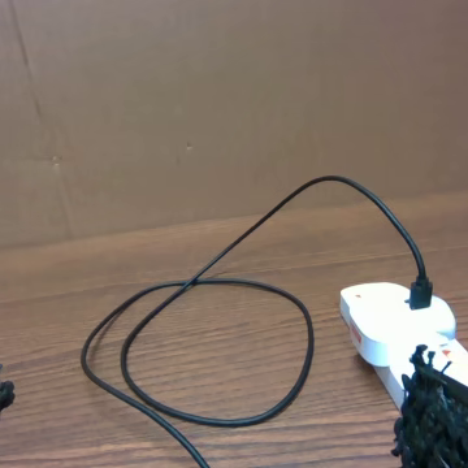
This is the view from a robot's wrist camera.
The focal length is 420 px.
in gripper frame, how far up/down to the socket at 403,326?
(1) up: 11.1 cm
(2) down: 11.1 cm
2

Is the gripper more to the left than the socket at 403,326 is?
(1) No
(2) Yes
2

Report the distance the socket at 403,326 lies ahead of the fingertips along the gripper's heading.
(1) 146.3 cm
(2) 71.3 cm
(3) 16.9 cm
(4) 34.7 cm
3

